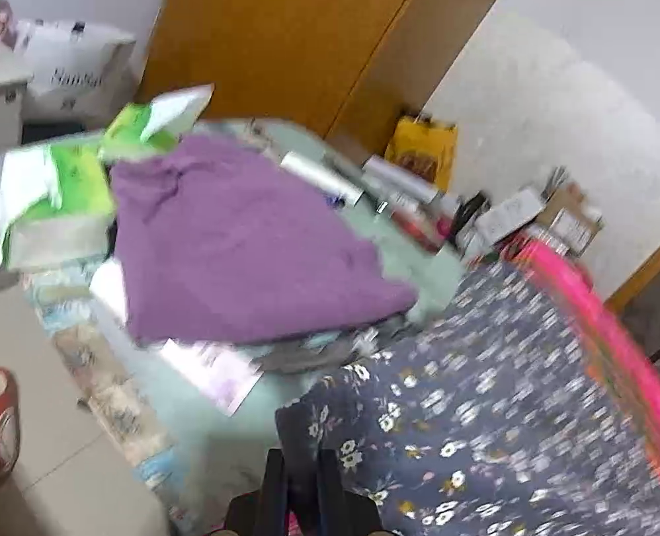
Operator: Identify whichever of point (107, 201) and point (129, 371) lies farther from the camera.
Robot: My answer is point (107, 201).
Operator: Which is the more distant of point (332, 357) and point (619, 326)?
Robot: point (619, 326)
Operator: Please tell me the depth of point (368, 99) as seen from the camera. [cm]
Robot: 102.1 cm or so.
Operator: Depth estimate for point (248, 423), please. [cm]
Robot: Roughly 27.2 cm from the viewpoint.
